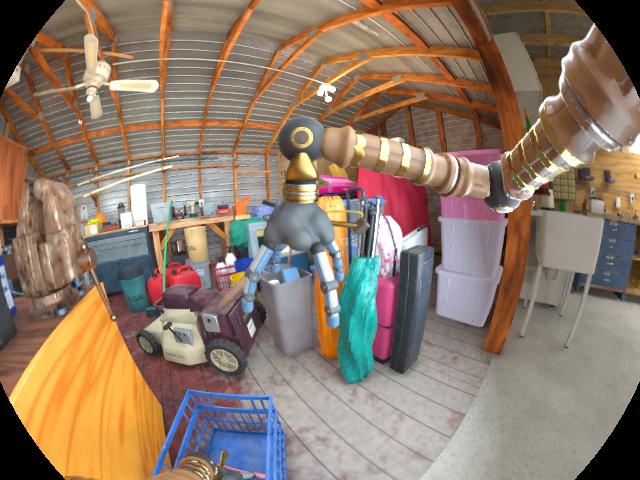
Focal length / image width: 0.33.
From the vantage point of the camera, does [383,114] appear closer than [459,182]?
No

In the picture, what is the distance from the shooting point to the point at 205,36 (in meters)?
1.178

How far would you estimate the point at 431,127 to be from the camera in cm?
282.9

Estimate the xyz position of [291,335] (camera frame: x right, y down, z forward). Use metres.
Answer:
(-0.166, 0.558, 1.138)

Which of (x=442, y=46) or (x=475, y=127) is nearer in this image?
(x=442, y=46)

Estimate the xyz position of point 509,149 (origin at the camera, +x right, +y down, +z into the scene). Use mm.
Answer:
(965, -461, 692)

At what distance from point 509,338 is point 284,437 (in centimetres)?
148.7

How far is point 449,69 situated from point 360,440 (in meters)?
2.721

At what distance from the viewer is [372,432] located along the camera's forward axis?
0.592m

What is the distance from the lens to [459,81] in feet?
4.370

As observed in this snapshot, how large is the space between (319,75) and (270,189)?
7.134 feet

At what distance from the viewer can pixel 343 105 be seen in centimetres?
264.8

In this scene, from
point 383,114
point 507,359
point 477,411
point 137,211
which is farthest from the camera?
point 383,114

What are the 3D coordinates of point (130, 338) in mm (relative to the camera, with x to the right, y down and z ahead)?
(-1546, 804, 1087)

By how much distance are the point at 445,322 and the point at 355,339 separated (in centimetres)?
94.0

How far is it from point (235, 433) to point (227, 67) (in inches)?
122.31

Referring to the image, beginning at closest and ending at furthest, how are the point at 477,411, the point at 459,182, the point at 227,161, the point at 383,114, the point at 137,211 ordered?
the point at 459,182, the point at 477,411, the point at 137,211, the point at 227,161, the point at 383,114

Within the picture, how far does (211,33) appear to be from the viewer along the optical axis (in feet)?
3.853

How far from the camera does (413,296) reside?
83.1 cm

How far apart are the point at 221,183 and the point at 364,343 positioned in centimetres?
329.4

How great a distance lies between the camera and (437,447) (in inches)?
17.17

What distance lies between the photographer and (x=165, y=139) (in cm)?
229.6

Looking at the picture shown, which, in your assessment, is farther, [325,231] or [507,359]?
[507,359]
